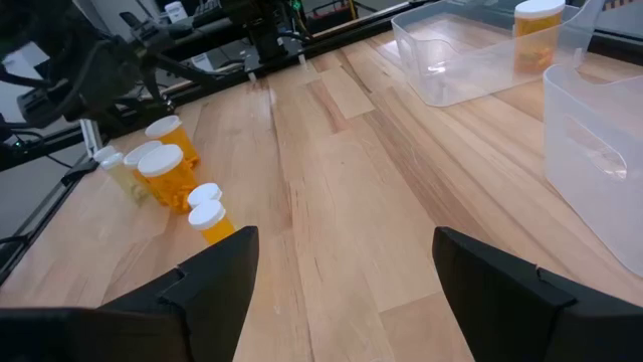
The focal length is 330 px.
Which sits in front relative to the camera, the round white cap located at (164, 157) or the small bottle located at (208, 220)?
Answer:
The small bottle.
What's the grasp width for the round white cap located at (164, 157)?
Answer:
43 mm.
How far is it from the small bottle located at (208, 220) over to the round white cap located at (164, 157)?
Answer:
131 mm.
